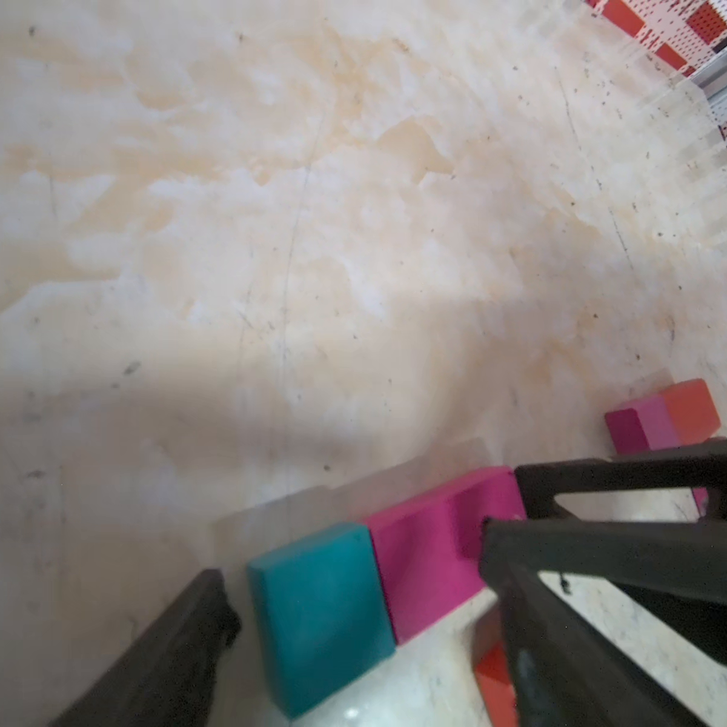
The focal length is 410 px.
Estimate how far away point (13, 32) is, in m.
0.108
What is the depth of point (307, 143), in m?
0.151
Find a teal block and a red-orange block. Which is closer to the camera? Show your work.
Teal block: at (318, 599), depth ≈ 9.7 cm
Red-orange block: at (693, 415), depth ≈ 22.2 cm
Depths: 9.7 < 22.2
Closer: teal block
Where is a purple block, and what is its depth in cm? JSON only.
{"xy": [427, 534], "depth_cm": 11.7}
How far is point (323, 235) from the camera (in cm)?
14.4
